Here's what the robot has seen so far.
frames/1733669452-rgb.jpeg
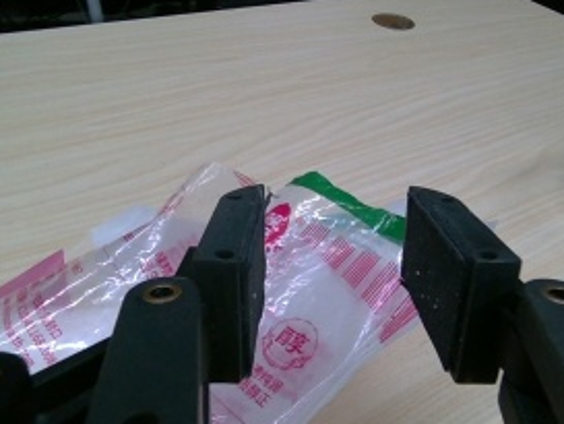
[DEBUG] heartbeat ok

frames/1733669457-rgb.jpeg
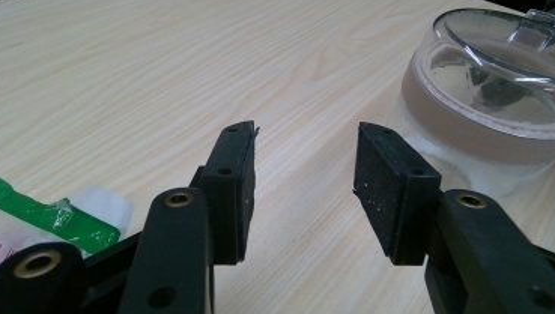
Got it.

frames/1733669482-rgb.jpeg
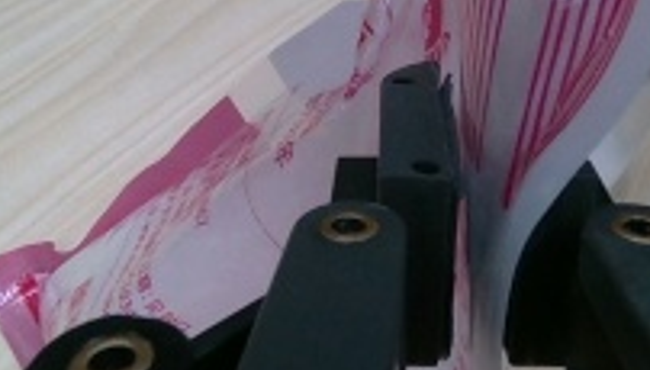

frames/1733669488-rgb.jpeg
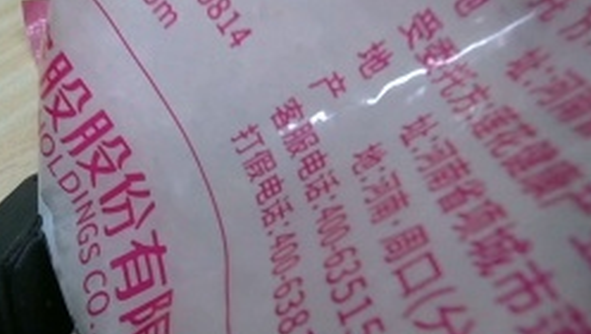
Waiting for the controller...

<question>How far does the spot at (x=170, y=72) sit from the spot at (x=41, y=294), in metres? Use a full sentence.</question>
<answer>As the crow flies, the spot at (x=41, y=294) to the spot at (x=170, y=72) is 0.038 m.</answer>
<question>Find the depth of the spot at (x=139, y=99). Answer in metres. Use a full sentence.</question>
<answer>The camera depth at the spot at (x=139, y=99) is 0.073 m.</answer>
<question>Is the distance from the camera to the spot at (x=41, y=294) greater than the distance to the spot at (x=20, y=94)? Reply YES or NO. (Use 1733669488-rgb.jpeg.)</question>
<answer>NO</answer>
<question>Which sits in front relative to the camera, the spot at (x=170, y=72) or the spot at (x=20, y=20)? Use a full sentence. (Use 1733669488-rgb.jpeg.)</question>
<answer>Checking the spot at (x=170, y=72) against the spot at (x=20, y=20), the one with less depth is the spot at (x=170, y=72).</answer>
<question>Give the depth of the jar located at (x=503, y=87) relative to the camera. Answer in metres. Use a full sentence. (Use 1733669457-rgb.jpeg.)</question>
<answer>The camera sees the jar located at (x=503, y=87) at a depth of 0.145 m.</answer>
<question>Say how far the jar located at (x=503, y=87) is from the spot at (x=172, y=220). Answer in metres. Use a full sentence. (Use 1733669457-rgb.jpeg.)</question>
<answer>The straight-line distance between the jar located at (x=503, y=87) and the spot at (x=172, y=220) is 0.153 m.</answer>
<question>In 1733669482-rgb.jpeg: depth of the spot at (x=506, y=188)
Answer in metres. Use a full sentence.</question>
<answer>The camera sees the spot at (x=506, y=188) at a depth of 0.082 m.</answer>
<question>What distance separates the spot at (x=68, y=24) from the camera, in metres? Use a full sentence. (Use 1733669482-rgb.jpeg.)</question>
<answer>The spot at (x=68, y=24) lies at roughly 0.269 m from the camera.</answer>
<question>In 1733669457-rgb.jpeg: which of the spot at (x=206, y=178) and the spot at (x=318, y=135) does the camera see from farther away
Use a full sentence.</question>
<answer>Of the spot at (x=206, y=178) and the spot at (x=318, y=135), the one farther from the camera is the spot at (x=318, y=135).</answer>
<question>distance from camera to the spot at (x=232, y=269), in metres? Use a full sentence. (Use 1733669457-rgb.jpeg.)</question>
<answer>In camera coordinates, the spot at (x=232, y=269) has a depth of 0.181 m.</answer>
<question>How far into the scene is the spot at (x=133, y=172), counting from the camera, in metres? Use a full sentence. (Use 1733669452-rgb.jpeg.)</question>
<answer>The camera depth at the spot at (x=133, y=172) is 0.290 m.</answer>
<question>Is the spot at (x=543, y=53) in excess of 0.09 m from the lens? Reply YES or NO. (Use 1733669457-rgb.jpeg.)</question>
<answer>YES</answer>
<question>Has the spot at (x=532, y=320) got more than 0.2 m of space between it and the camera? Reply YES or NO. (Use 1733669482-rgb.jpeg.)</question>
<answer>NO</answer>
